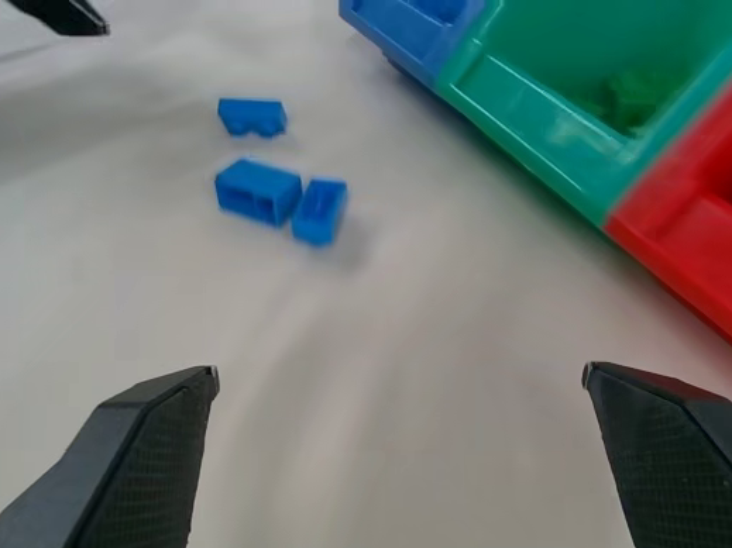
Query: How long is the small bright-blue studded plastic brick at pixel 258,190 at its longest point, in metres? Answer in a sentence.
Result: It's about 0.033 m long.
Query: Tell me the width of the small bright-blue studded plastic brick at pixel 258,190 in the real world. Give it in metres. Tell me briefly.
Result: About 0.022 m, judging by the image.
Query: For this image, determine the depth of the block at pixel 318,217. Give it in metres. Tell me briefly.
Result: Approximately 0.210 m.
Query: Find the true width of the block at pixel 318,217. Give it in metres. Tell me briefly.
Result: Roughly 0.017 m.
